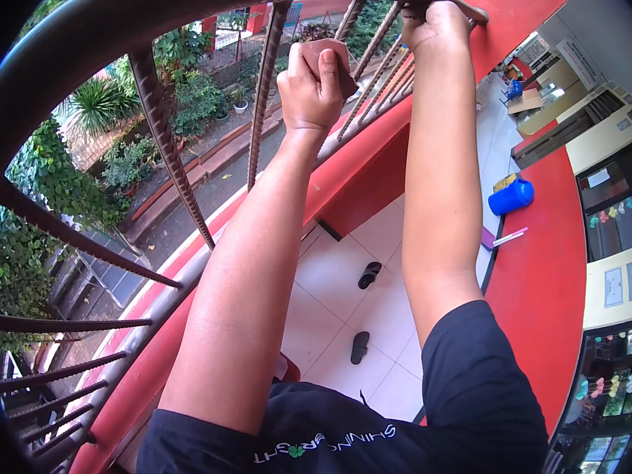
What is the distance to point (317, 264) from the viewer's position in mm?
1890

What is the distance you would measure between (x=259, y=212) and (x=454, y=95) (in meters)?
0.211

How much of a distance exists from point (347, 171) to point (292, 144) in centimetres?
43.3

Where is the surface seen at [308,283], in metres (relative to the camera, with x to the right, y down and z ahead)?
(-0.056, 0.360, 1.848)

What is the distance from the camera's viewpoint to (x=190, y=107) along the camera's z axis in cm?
421.4

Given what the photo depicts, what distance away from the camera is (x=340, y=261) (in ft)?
6.206

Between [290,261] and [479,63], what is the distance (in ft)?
3.376

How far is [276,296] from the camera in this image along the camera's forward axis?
0.693ft

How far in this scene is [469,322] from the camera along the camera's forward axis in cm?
18.1

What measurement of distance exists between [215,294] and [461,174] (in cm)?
24.0

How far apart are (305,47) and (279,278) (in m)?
0.251

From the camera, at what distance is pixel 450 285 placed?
0.220m

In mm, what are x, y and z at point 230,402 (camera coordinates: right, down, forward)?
(-64, 118, 138)

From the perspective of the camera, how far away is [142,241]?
481.4cm

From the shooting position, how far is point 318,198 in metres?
0.627

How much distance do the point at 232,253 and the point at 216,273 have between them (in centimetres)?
2.2

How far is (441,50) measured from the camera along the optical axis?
15.0 centimetres

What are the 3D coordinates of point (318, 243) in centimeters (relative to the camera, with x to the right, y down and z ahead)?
(1.9, 5.3, 192.4)
